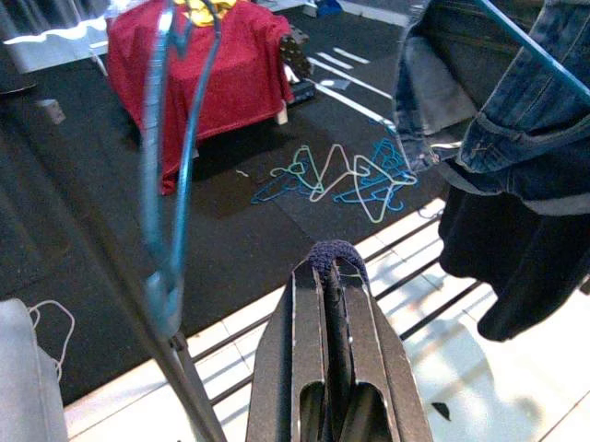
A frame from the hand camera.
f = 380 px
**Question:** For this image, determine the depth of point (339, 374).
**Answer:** 7.6 centimetres.

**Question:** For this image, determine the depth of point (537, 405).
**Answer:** 83.9 centimetres.

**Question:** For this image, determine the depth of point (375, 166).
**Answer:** 149.9 centimetres.

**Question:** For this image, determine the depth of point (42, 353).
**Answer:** 76.2 centimetres.

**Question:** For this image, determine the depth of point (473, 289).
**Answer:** 103.6 centimetres.

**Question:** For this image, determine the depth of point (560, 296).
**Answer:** 56.8 centimetres.

